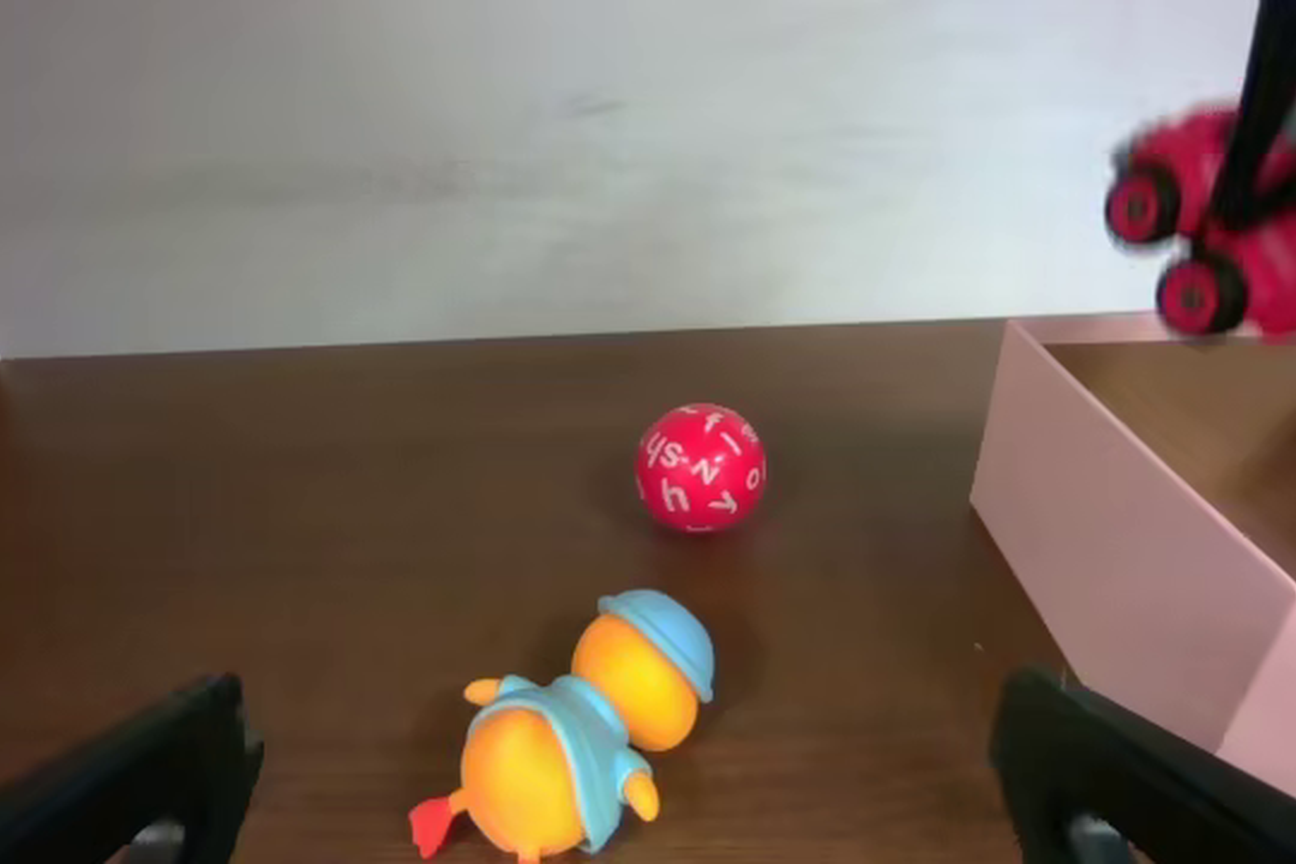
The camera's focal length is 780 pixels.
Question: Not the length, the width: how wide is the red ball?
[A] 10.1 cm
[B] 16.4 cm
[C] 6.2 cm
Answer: C

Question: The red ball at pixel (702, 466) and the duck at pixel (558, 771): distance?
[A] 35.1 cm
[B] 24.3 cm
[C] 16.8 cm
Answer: C

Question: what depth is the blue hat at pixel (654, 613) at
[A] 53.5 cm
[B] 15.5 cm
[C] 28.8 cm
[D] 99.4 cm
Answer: C

